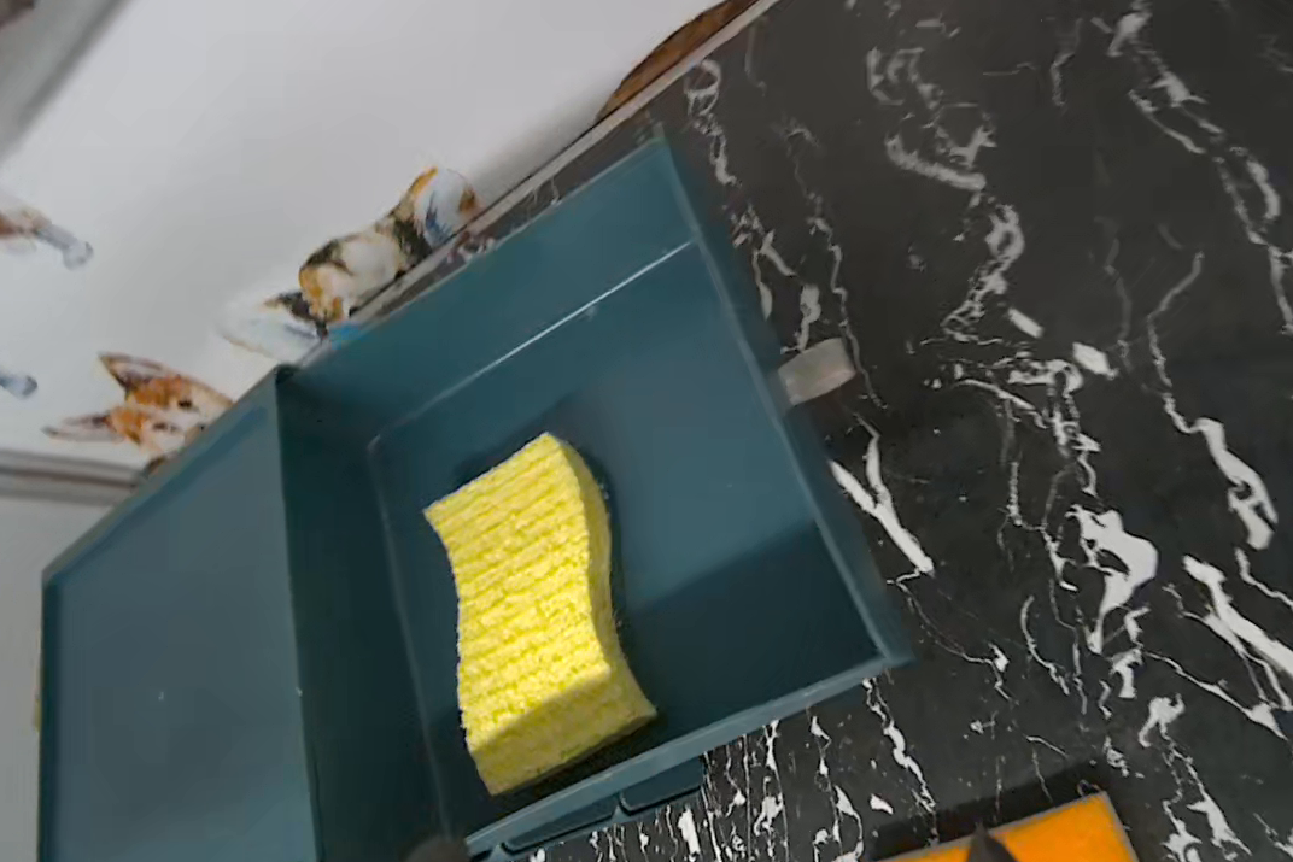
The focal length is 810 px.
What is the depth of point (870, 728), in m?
0.396
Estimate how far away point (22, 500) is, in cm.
79.8
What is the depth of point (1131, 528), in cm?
35.0
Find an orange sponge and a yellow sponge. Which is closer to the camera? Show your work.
Orange sponge: at (1072, 846), depth ≈ 32.4 cm
Yellow sponge: at (549, 696), depth ≈ 29.0 cm
Depths: 29.0 < 32.4
Closer to the camera: yellow sponge
